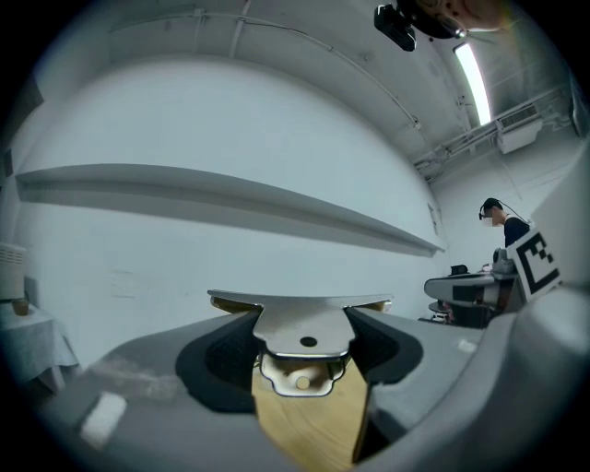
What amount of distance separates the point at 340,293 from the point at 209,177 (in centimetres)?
88.1

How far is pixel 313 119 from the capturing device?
2.770 ft

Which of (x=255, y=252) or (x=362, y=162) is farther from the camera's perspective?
(x=362, y=162)

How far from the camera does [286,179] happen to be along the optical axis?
59.4cm

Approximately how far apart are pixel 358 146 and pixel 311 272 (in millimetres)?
1129

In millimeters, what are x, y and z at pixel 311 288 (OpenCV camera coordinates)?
(69, 261, 698)

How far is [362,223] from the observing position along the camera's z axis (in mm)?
921

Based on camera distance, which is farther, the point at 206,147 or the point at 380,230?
the point at 380,230

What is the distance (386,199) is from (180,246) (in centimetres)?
136.5

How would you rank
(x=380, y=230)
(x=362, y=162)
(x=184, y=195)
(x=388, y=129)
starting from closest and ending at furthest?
(x=184, y=195) < (x=362, y=162) < (x=380, y=230) < (x=388, y=129)

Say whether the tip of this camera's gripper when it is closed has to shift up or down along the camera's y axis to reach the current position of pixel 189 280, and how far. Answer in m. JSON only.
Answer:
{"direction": "down", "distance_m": 0.118}

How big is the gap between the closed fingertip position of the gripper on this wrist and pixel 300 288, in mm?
594

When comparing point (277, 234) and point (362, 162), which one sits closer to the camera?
point (277, 234)

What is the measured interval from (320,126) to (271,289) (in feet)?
3.669

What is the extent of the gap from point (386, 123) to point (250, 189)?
7.222ft

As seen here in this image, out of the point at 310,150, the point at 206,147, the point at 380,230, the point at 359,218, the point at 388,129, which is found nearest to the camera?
the point at 206,147

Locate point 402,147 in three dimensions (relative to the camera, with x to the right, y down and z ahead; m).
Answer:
(1.723, -1.507, 1.731)

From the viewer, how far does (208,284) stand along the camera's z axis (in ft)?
1.627

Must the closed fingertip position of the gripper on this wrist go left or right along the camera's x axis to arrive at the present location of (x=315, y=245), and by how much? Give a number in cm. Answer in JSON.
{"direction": "right", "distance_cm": 9.2}

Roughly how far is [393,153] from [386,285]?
5.725 feet

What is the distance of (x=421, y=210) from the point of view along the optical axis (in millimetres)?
1504

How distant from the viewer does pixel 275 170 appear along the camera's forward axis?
579 mm

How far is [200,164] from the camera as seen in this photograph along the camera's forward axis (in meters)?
0.432

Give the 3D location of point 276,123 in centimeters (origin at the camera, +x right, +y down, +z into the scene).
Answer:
(-12.6, -66.6, 66.5)

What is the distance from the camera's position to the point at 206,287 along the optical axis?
48.8 cm

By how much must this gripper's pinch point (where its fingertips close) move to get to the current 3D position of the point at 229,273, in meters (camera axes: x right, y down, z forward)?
(-0.299, 0.096, 0.434)

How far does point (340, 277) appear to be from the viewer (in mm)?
799
